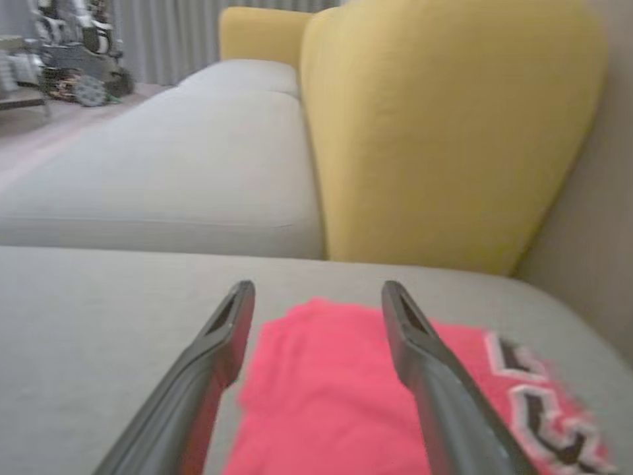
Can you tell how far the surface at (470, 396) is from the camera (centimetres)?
Depth: 6.4 cm.
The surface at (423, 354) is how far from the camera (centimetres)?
I'd say 7.7 cm.
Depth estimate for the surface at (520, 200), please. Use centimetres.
Maybe 47.0 cm.
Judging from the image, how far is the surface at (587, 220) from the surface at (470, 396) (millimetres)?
Around 476 mm.
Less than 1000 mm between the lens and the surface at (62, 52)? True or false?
False
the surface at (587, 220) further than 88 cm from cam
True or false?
False
